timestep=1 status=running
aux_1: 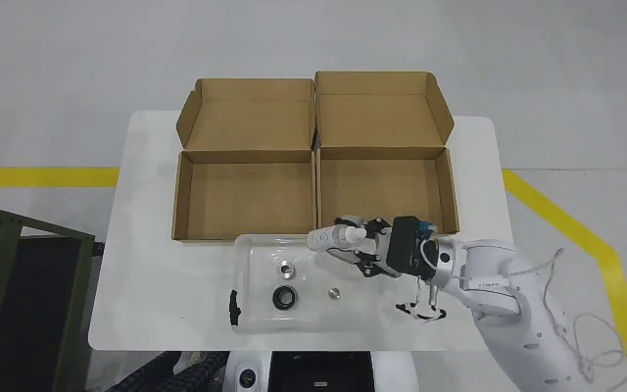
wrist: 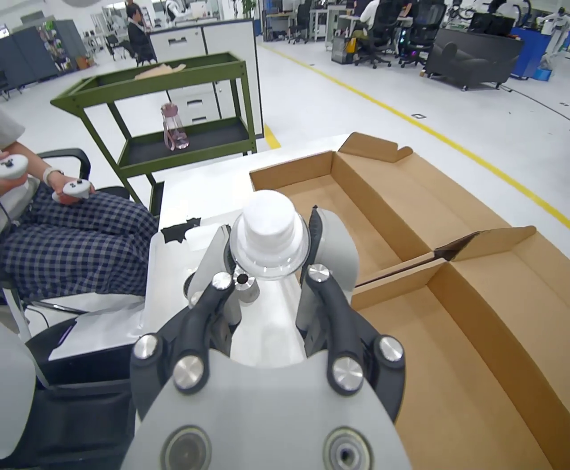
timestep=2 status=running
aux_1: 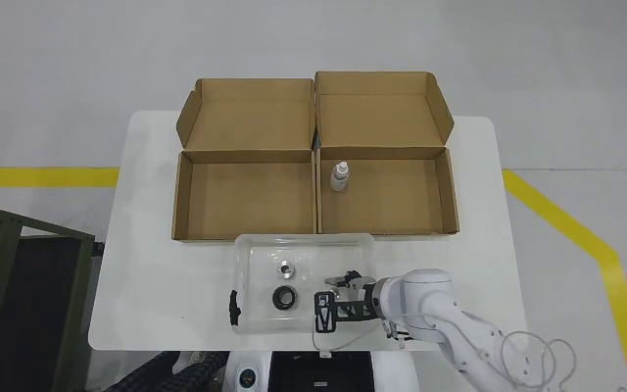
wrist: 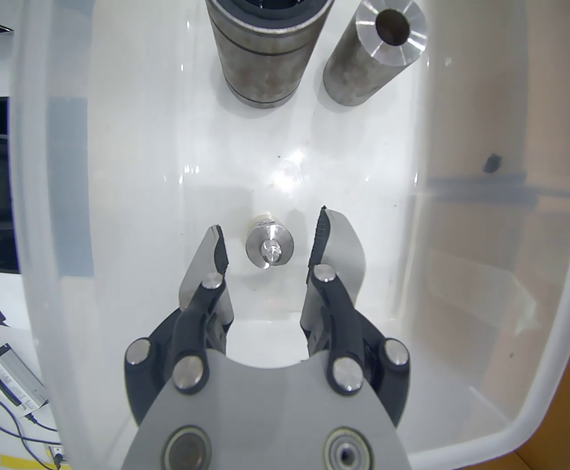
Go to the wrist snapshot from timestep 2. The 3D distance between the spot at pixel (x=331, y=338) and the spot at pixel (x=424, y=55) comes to 0.20 m.
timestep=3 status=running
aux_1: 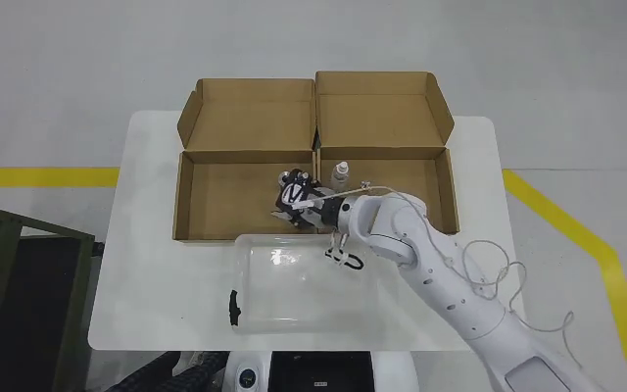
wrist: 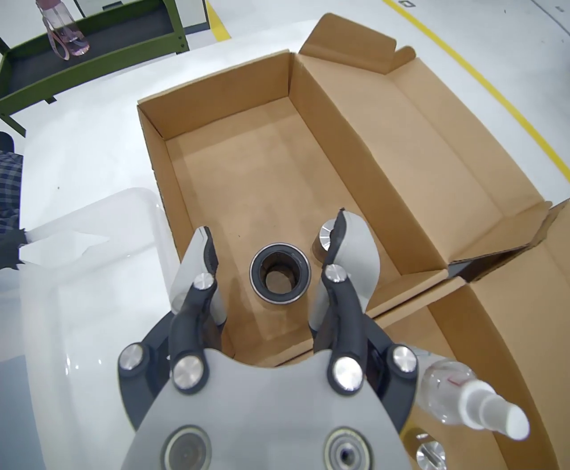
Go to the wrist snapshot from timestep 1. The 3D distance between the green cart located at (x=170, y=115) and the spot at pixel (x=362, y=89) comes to 2.71 m.
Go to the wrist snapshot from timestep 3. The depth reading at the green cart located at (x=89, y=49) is 0.68 m.
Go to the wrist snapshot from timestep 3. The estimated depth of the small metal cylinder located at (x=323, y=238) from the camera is 0.21 m.
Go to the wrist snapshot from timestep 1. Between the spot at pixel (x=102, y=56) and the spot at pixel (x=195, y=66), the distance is 6.20 m.
